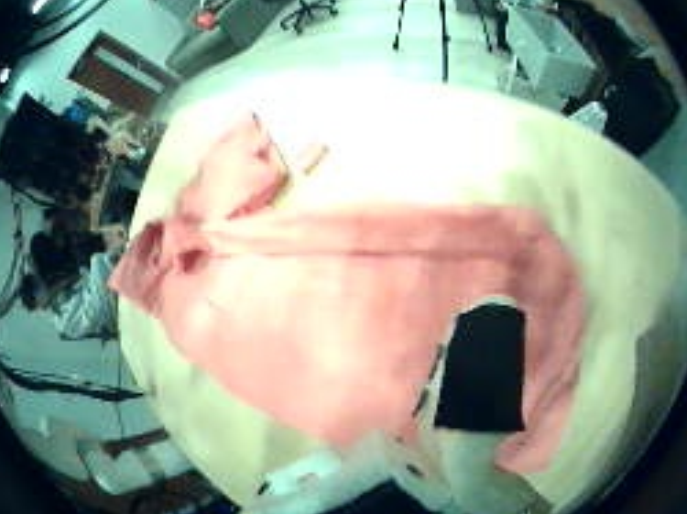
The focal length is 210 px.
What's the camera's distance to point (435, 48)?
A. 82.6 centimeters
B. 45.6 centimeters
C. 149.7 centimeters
A. 82.6 centimeters
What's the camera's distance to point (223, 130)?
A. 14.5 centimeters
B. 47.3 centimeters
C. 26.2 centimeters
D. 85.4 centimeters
C. 26.2 centimeters
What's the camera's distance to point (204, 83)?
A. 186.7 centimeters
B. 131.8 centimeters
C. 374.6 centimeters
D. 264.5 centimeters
A. 186.7 centimeters
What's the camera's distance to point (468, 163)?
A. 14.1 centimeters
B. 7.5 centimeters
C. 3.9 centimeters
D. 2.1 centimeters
A. 14.1 centimeters
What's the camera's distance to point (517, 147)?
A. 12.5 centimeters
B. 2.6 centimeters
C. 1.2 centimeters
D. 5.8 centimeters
A. 12.5 centimeters
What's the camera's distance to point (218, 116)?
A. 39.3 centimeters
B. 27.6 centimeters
B. 27.6 centimeters
